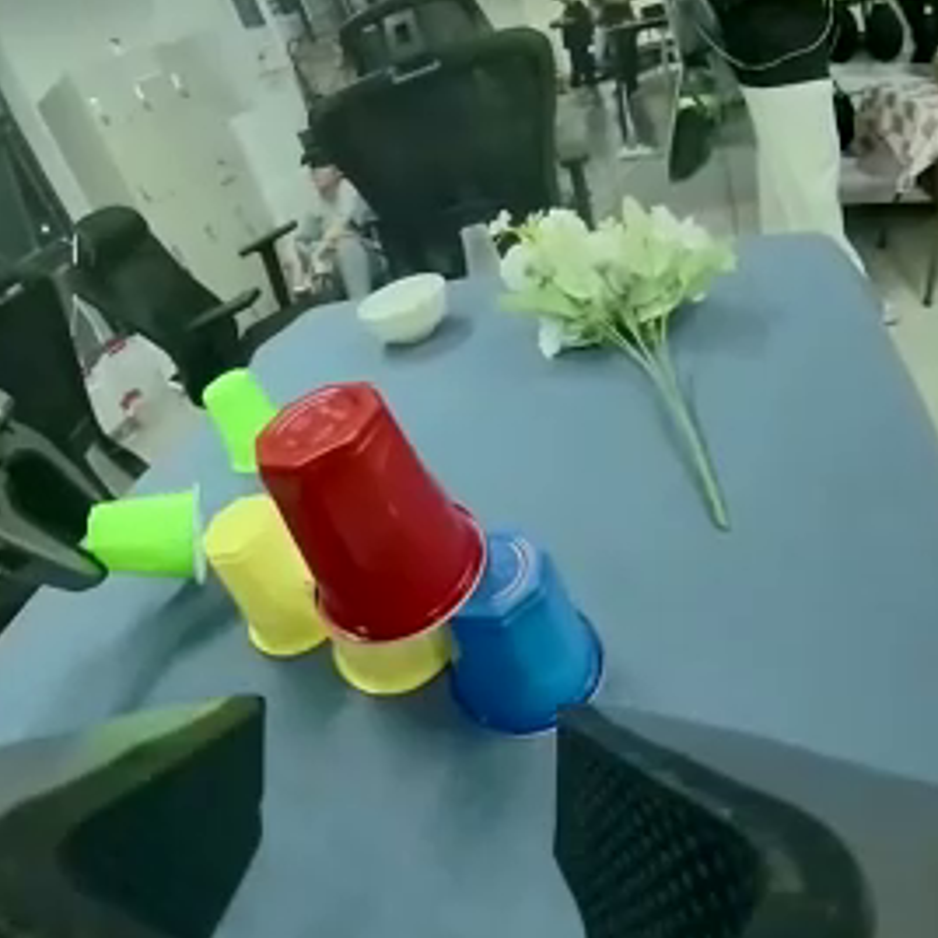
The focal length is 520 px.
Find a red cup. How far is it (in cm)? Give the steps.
Location: (390, 551)
Edges: (300, 545), (432, 479)
Size in pixels = √((432 - 300)² + (545 - 479)²) = 148 px
True size ≈ 5.0 cm
Depth = focal length · true size / size in pixels = 520 · 5.0 / 148 = 17.6 cm
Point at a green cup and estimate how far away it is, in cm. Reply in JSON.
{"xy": [232, 400], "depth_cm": 45.8}
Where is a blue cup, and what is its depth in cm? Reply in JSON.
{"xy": [530, 656], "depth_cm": 20.1}
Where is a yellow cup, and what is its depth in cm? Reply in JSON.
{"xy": [257, 561], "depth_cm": 27.4}
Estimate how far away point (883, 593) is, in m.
0.196
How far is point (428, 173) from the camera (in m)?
1.094
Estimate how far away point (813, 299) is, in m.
0.378
